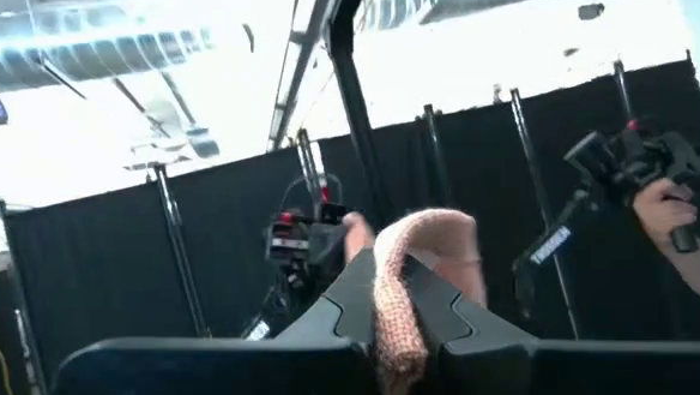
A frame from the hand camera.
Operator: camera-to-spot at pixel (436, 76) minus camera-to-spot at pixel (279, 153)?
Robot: It's 1.85 m deeper.
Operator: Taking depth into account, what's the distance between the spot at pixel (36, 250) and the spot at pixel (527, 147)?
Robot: That's roughly 1.92 m.
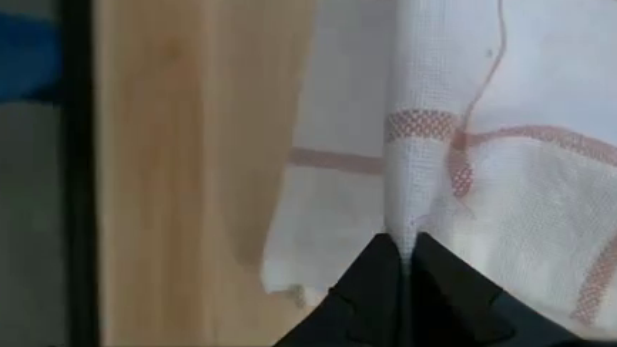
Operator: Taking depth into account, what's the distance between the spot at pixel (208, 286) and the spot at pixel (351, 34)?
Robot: That's roughly 0.12 m.
